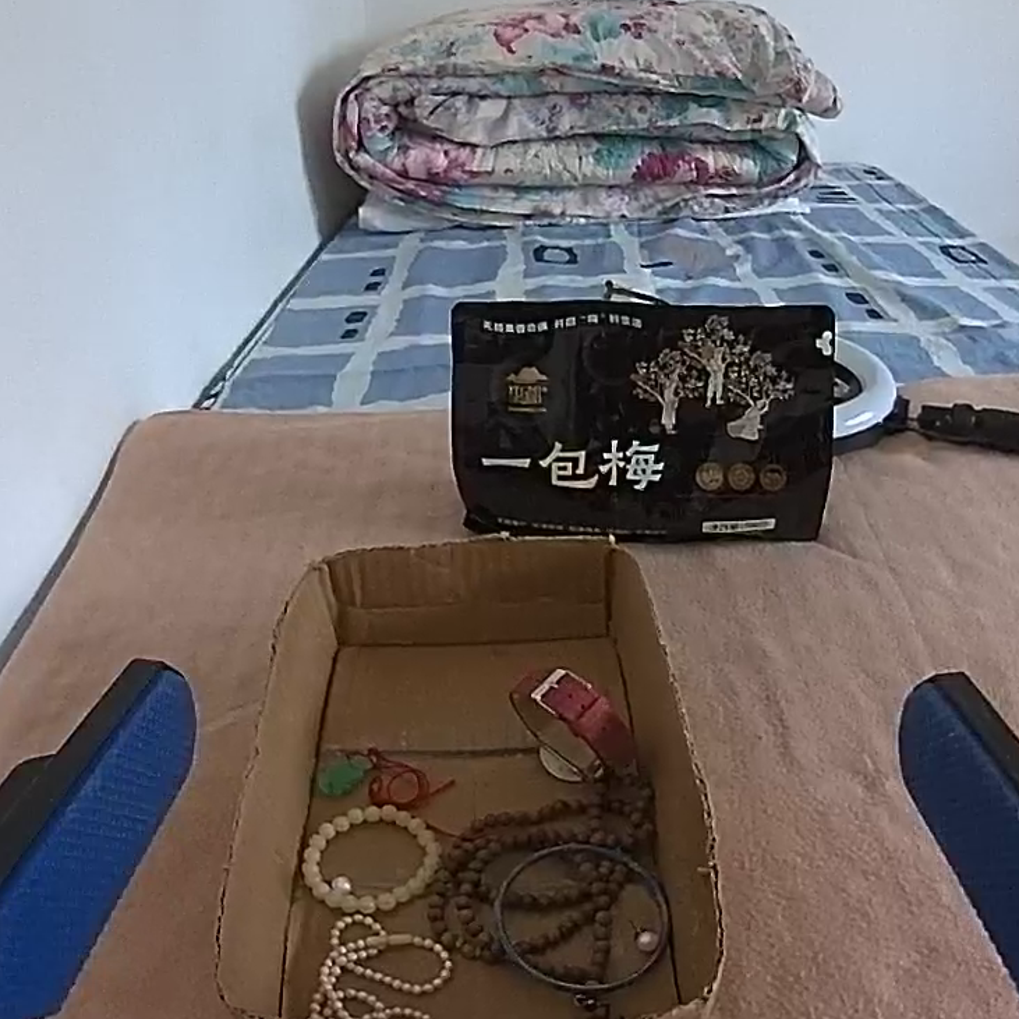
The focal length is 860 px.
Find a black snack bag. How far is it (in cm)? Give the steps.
Position in the image: (593, 414)
Edges: (451, 416), (830, 423)
Size in the image = √((830 - 451)² + (423 - 416)²) = 379 px
Physical size ≈ 23.4 cm
Distance from the camera = focal length · physical size / size in the image = 860 · 23.4 / 379 = 53.1 cm
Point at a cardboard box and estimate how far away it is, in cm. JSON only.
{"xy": [399, 654], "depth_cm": 45.3}
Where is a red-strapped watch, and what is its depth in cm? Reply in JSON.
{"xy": [570, 717], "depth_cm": 34.6}
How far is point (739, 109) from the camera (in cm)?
117.6
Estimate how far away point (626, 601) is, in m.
0.435
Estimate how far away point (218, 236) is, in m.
0.874
